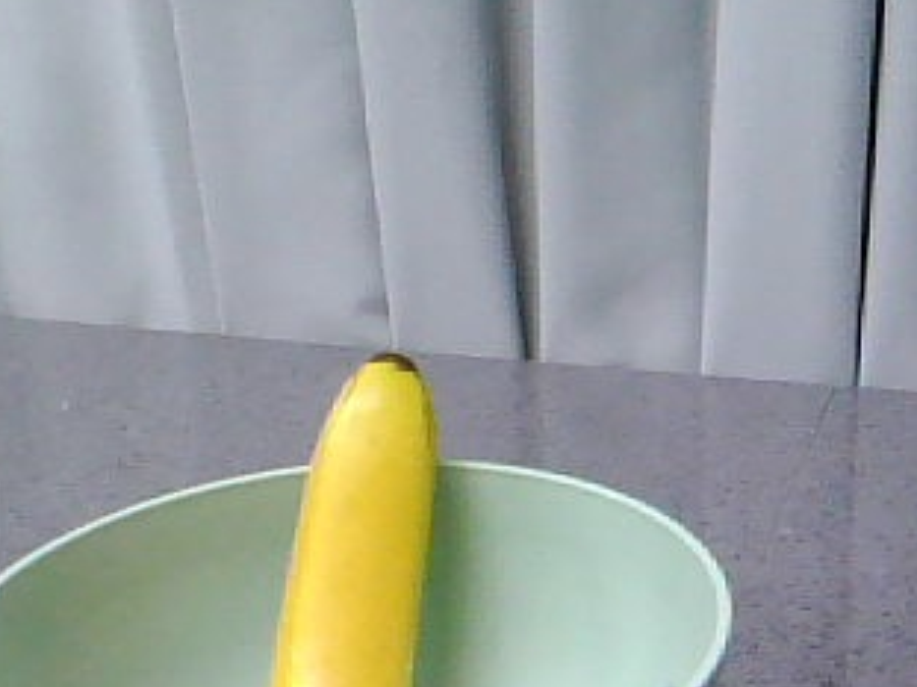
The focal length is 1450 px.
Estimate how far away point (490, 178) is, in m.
0.834
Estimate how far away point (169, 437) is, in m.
0.756
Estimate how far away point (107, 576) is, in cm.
42.5
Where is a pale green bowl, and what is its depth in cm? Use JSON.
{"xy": [101, 679], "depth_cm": 41.9}
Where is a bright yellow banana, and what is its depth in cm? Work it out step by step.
Location: (364, 535)
Edges: (287, 587), (419, 600)
Span in pixels = √((419 − 287)² + (600 − 587)²) = 133 px
Physical span ≈ 3.8 cm
Depth = focal length × physical span ÷ span in pixels = 1450 × 3.8 ÷ 133 = 41.4 cm
